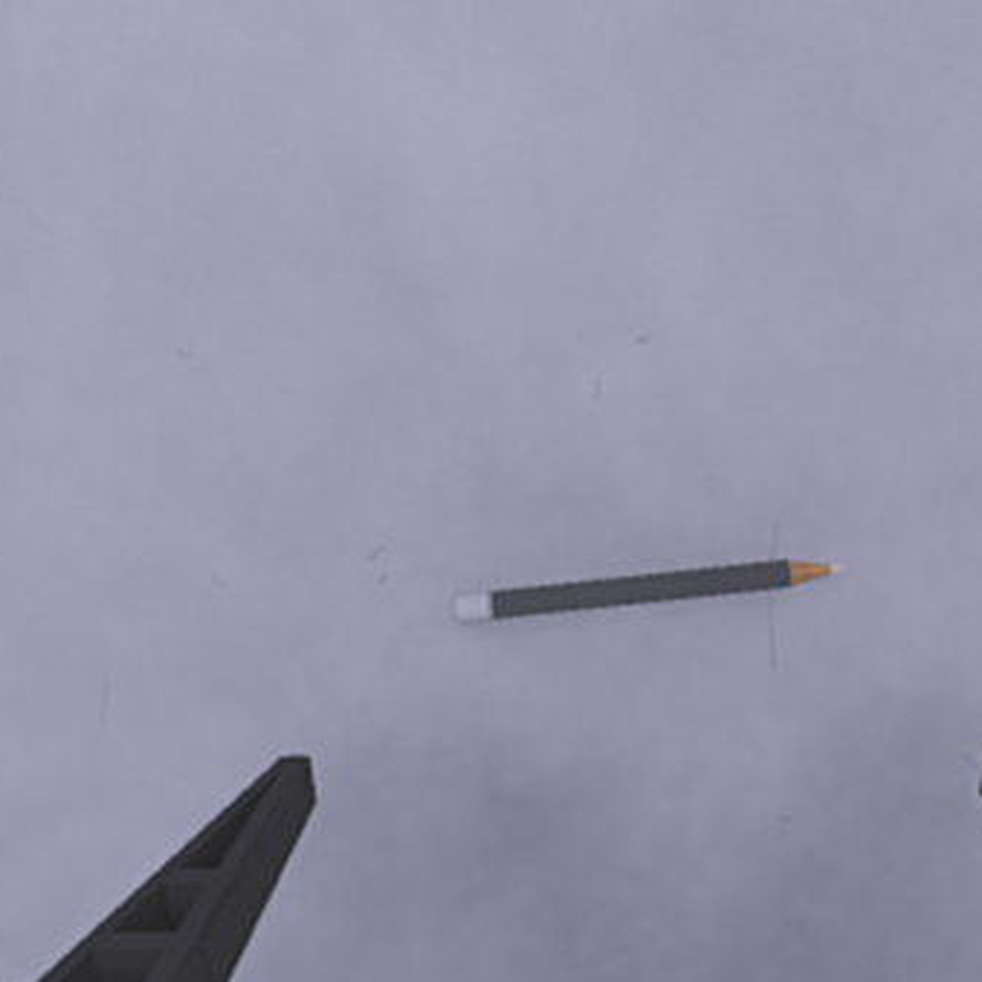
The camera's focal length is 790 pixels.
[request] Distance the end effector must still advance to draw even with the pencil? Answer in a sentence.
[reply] In the gripper's forward direction, the gap from the tips to the pencil measures 57 mm.
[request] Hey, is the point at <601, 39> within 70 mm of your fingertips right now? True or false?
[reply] false
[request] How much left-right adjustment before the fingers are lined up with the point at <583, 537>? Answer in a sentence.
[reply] The side-to-side move that centers the gripper on the point at <583, 537> is 10 mm to the left.
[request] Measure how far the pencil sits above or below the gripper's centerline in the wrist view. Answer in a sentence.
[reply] In the gripper frame, the pencil's up/down displacement from the approach line is 9 mm up.
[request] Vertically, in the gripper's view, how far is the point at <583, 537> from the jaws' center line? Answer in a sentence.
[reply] The up/down offset of the point at <583, 537> from the tool axis, in the end effector's frame, is 19 mm up.
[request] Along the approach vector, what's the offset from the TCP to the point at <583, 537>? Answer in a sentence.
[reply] The forward offset of the point at <583, 537> from the gripper's fingertips along the gripper's pointing direction is 64 mm.
